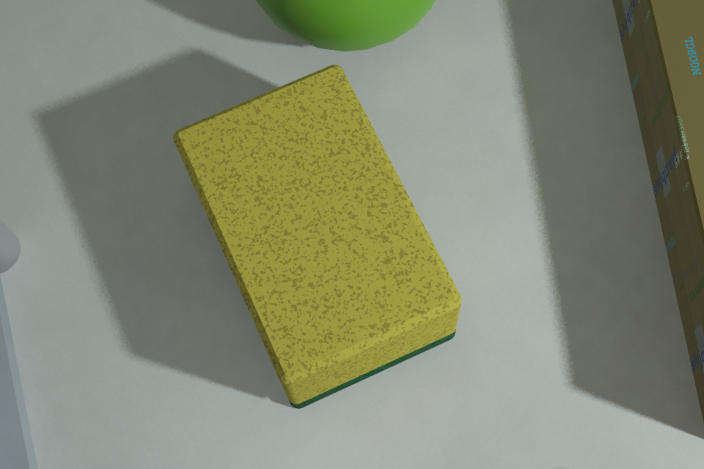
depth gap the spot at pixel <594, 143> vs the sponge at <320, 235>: 4.7 cm.
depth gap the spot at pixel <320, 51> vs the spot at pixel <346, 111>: 5.0 cm.
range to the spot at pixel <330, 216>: 30.8 cm.
